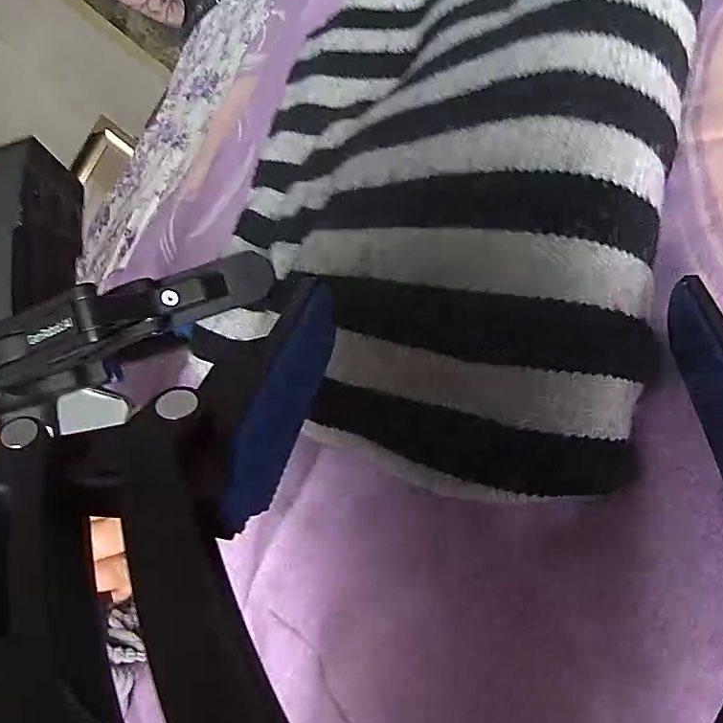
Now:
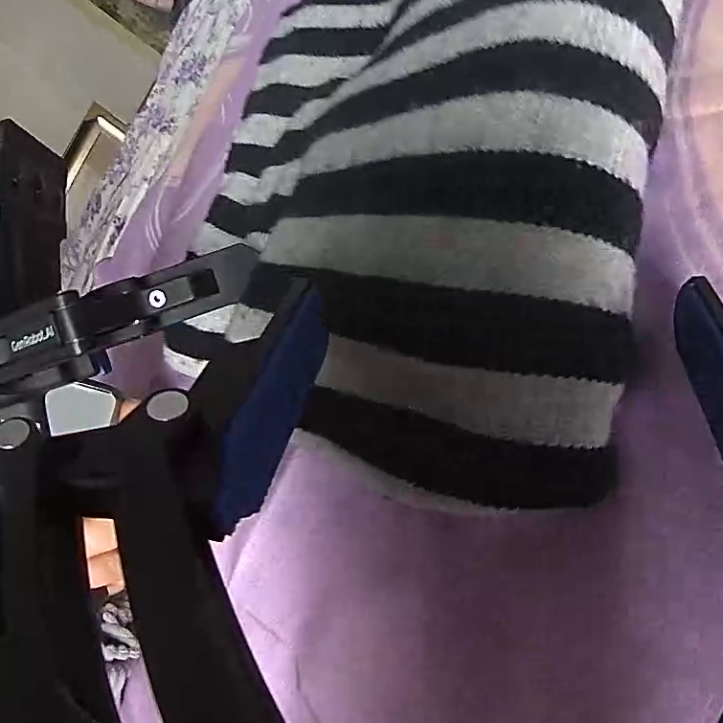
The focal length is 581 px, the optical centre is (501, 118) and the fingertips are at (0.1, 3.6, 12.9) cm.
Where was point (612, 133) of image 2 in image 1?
[634, 155]
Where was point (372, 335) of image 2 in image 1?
[409, 338]
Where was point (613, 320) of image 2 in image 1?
[633, 323]
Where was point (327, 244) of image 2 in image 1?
[363, 255]
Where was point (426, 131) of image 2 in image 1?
[463, 152]
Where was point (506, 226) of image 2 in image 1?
[537, 238]
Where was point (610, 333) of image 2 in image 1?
[629, 335]
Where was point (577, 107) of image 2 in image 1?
[604, 132]
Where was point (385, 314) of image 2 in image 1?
[422, 319]
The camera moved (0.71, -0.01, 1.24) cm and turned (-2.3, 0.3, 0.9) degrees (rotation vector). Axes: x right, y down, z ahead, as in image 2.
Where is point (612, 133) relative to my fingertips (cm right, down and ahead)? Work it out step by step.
In image 1: (634, 155)
Lens distortion: small
With the camera's turn undone = (634, 155) rotated by (2.3, -0.3, -0.9) degrees = (631, 130)
Disparity in x = 631 - 612 = 19 px
Pixels from centre = 631 - 501 = 130 px
Depth = (focal length · move right - pixels from centre · move ahead) / disparity = (581 · 0.71 - 130 · 1.24) / 19 = (412.51 - 161.2) / 19 = 251.31 / 19 = 13.2 cm
Right of the camera = (x - centre x) · depth / focal length = (612 - 501) · 13.2 / 581 = 2.5 cm
Down from the camera = (y - centre y) · depth / focal length = (133 - 118) · 13.2 / 581 = 0.3 cm
From the fingertips = (right, down, depth) - fingertips = (2.5, 0.3, 13.2) - (0.1, 3.6, 12.9) = (2.4, -3.3, 0.3) cm
Would closing now pinch that exact spot? no
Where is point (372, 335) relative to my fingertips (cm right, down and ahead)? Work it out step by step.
In image 1: (409, 338)
Lens distortion: too large to triangulate
Estimated depth ≈ 12.0 cm
Right of the camera ≈ -2.9 cm
Down from the camera ≈ 4.8 cm
From the fingertips = (right, down, depth) - fingertips = (-2.9, 4.8, 12.0) - (0.1, 3.6, 12.9) = (-3.0, 1.2, -0.9) cm
Would closing now pinch that exact spot? maybe
